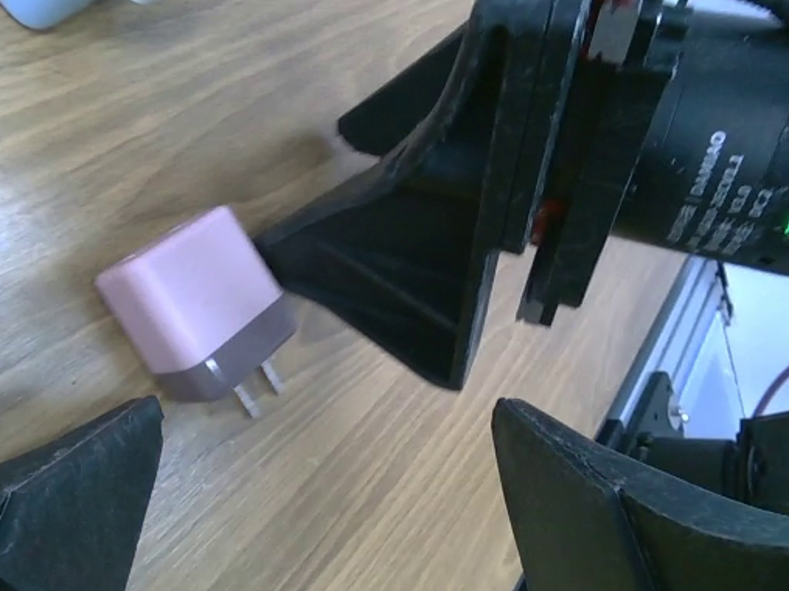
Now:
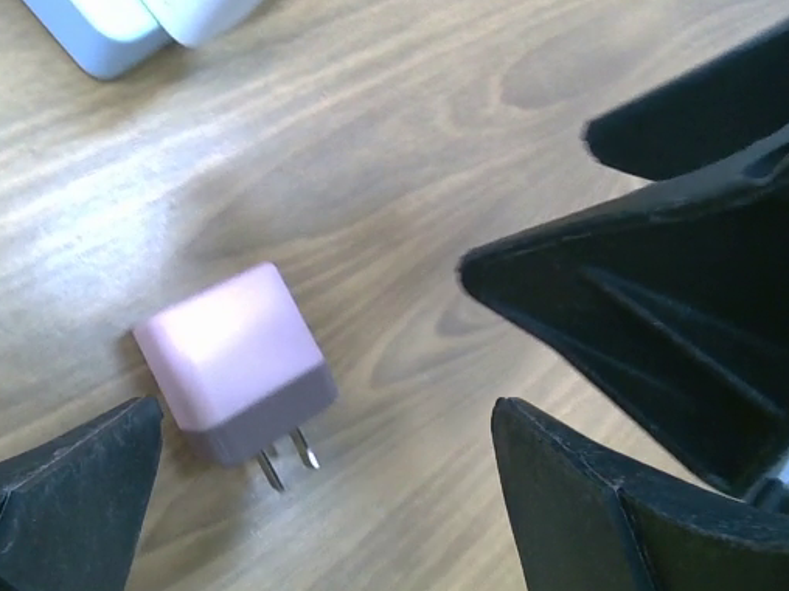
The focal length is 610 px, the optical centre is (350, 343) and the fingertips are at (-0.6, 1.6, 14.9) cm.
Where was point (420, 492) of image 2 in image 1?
[347, 441]
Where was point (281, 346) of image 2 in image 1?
[245, 285]
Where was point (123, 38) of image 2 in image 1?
out of view
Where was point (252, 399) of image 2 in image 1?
[219, 341]
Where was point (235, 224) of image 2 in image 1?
[172, 186]
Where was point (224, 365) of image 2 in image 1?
[191, 310]
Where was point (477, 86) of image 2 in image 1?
[378, 65]
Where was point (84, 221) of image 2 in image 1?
[23, 175]
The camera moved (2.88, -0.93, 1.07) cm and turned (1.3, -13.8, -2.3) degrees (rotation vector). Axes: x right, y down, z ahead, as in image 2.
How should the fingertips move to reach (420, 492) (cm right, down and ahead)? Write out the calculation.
Same point in image 1: (347, 441)
Lens distortion: small
Without the rotation = (347, 441) rotated by (-1.3, 13.8, 2.3) degrees = (492, 461)
Shift in x = 492 - 420 = 72 px
Pixels from centre = 492 - 350 = 142 px
Depth = (focal length * move right - pixels from centre * move ahead) / shift = (610 * 2.88 - 142 * 1.07) / 72 = (1756.8 - 151.94) / 72 = 1604.86 / 72 = 22.3 cm
Right of the camera = (x - centre x) * depth / focal length = (420 - 350) * 22.3 / 610 = 2.6 cm
Down from the camera = (y - centre y) * depth / focal length = (492 - 343) * 22.3 / 610 = 5.4 cm
From the fingertips = (right, down, depth) - fingertips = (2.6, 5.4, 22.3) - (-0.6, 1.6, 14.9) = (3.2, 3.8, 7.4) cm
If I closed now, would that point be between the fingertips? no
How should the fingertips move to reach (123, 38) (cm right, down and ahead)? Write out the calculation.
Same point in image 1: out of view, so can't triangulate
Estimated depth ≈ 14.8 cm
Right of the camera = (x - centre x) * depth / focal length = (123 - 350) * 14.8 / 610 = -5.5 cm
Down from the camera = (y - centre y) * depth / focal length = (38 - 343) * 14.8 / 610 = -7.4 cm
From the fingertips = (right, down, depth) - fingertips = (-5.5, -7.4, 14.8) - (-0.6, 1.6, 14.9) = (-4.9, -9.0, -0.1) cm
If I closed now, would that point be between the fingertips? no
